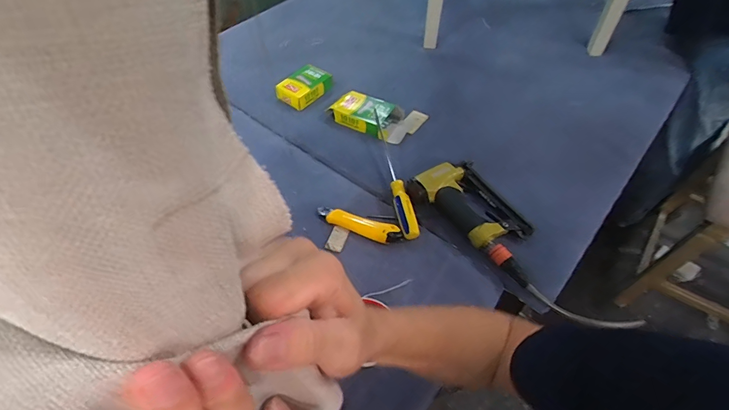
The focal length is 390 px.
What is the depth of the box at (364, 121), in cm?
82.5
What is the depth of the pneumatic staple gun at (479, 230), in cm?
65.9
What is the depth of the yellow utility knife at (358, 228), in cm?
68.3
